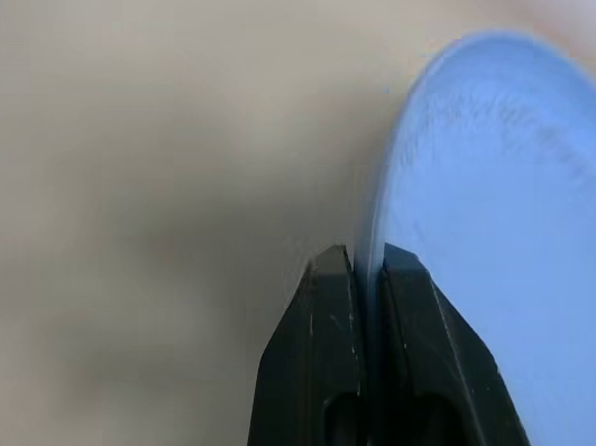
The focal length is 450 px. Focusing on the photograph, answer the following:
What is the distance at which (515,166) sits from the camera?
0.525 feet

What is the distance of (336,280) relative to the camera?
0.075 meters

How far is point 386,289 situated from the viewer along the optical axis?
0.243 feet

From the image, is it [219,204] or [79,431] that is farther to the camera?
[219,204]

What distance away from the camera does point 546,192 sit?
168mm

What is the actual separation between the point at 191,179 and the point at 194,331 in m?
0.051

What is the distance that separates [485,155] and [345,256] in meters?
0.093

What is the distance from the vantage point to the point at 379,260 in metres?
0.082

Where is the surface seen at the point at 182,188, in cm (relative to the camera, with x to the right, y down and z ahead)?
(-3.7, -1.1, 14.4)

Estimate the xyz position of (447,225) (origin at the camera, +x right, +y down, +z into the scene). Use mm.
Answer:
(45, 1, 131)

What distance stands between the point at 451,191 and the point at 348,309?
0.267ft

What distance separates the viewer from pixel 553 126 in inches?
6.88

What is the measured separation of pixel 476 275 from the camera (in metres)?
0.135

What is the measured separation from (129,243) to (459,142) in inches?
4.24

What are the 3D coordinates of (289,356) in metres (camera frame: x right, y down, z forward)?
(-0.001, 0.019, 0.064)

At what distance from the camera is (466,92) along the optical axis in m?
0.147

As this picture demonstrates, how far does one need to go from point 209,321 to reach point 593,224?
16.3cm

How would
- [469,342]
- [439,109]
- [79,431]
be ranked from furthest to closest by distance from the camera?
1. [439,109]
2. [79,431]
3. [469,342]

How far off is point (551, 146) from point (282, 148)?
0.359ft

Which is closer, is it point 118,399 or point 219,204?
point 118,399

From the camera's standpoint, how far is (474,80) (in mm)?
150

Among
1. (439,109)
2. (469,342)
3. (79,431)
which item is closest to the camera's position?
(469,342)

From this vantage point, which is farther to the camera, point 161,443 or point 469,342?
point 161,443
